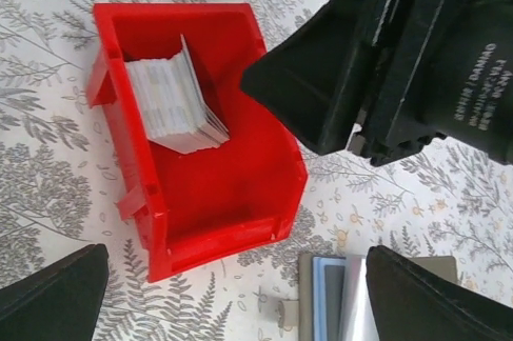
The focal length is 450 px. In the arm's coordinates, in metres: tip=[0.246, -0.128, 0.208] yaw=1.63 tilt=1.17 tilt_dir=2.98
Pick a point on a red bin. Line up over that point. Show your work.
Red bin: at (210, 201)
Spot straight below the gripper: (115, 287)
Gap right in the image ~ 0.072 m
Gap up in the image ~ 0.071 m
Image right, in the arm's axes = (cos(yaw), sin(yaw)) = (cos(1.63), sin(1.63)) = (-0.059, 0.998)
Image up, in the arm's axes = (-sin(yaw), cos(yaw)) = (-0.998, -0.059)
Move = gap right * image right + gap up * image up = 0.072 * (-0.059, 0.998) + 0.071 * (-0.998, -0.059) = (-0.075, 0.068) m
Target = tip + move = (0.246, -0.128) + (-0.075, 0.068) = (0.171, -0.060) m
Length of the move = sqrt((-0.075)**2 + 0.068**2) = 0.101 m
Lined up to begin with (within 0.02 m)? 0.101 >= 0.02, so no
